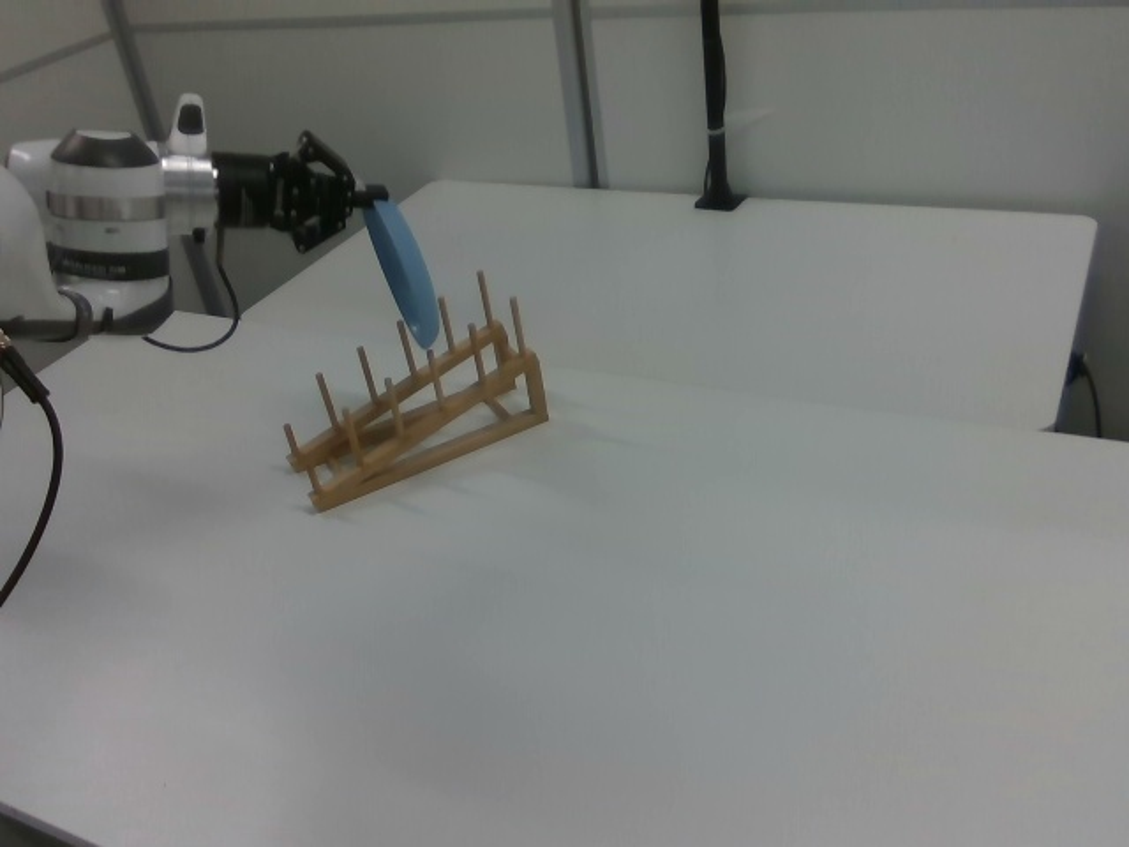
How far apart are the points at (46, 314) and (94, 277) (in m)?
0.13
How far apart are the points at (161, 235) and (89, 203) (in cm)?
6.9
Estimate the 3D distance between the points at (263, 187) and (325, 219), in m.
0.10
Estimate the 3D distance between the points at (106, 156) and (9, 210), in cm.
21.3
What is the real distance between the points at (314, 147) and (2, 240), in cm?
41.6
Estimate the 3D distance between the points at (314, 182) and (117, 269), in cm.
24.4
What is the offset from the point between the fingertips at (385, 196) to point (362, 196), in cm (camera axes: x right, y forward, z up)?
-2.1, -2.3, -0.5
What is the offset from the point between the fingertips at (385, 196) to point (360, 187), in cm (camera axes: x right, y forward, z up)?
-2.2, -2.6, 0.4
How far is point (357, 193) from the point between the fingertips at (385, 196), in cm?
3.7
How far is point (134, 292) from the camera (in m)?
0.95
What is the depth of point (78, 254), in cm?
92.9
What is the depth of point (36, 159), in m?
0.96
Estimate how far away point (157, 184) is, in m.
0.95
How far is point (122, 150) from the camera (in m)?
0.93
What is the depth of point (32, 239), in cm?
75.7
